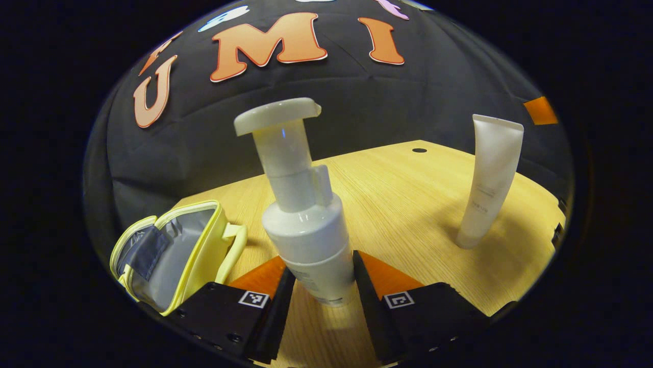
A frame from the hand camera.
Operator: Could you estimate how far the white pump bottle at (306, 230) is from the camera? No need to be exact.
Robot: 7 centimeters
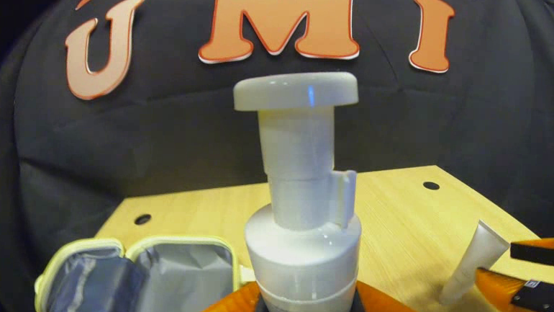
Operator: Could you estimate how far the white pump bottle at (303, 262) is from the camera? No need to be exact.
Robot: 7 centimeters
